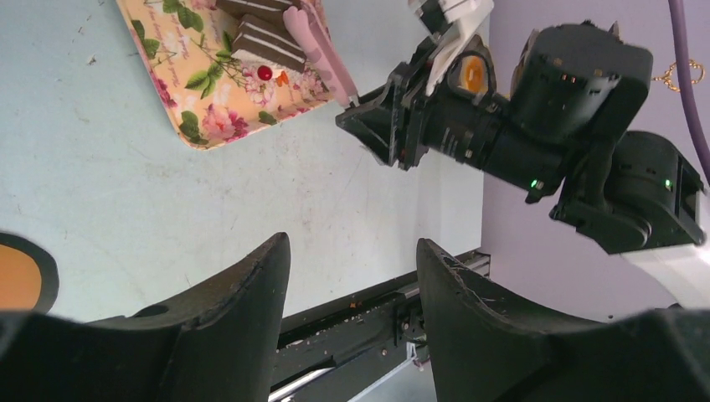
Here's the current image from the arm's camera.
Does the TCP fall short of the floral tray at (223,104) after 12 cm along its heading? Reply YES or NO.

YES

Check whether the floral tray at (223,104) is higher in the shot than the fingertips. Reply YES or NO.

YES

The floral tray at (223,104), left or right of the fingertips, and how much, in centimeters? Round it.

Left by 12 cm

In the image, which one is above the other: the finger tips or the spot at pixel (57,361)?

The finger tips

